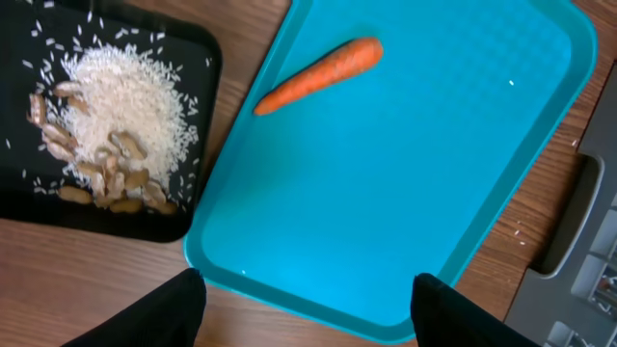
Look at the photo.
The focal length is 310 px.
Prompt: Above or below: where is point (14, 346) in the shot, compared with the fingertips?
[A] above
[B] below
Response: [B] below

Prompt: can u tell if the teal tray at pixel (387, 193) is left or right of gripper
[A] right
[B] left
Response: [A] right

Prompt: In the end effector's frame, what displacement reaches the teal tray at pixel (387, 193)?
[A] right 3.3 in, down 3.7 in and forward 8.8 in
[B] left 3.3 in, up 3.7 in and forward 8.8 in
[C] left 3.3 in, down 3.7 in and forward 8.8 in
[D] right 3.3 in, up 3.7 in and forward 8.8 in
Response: [A] right 3.3 in, down 3.7 in and forward 8.8 in

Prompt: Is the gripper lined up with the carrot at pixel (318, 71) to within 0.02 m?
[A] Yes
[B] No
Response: [B] No

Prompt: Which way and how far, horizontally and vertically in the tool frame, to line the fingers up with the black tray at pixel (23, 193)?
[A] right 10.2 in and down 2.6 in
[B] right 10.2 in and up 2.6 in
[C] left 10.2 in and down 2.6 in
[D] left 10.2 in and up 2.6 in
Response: [C] left 10.2 in and down 2.6 in

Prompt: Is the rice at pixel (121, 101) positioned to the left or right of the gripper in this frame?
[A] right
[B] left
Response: [B] left

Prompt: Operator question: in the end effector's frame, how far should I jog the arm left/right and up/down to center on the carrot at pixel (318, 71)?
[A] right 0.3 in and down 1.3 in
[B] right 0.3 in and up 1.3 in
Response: [B] right 0.3 in and up 1.3 in

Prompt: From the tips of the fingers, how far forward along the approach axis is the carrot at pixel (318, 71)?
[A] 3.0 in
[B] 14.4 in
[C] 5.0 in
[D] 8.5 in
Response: [D] 8.5 in

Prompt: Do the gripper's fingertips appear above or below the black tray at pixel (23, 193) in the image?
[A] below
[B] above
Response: [A] below

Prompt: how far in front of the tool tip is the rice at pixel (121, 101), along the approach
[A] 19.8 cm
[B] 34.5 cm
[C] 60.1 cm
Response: [A] 19.8 cm

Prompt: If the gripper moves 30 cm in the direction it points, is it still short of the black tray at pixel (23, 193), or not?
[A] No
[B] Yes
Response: [A] No

